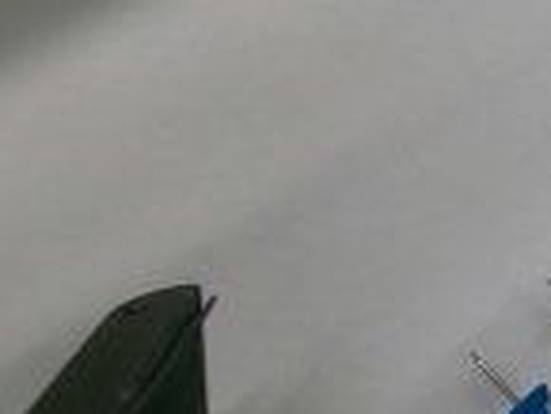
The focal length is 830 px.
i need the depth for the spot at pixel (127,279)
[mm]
133 mm

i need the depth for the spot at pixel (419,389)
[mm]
118 mm

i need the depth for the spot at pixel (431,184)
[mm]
138 mm

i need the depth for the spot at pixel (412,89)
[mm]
150 mm

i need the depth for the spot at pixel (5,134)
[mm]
153 mm

